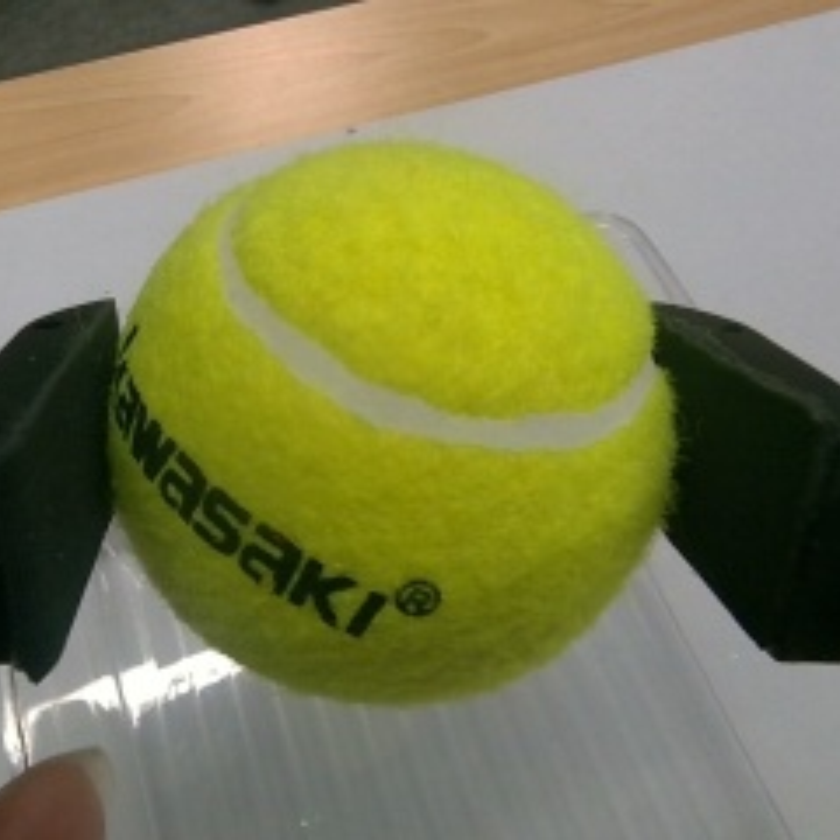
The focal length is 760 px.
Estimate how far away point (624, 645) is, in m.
0.207
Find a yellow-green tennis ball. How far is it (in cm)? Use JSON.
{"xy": [393, 442], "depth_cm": 7.7}
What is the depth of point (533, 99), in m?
0.307
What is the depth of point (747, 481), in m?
0.087
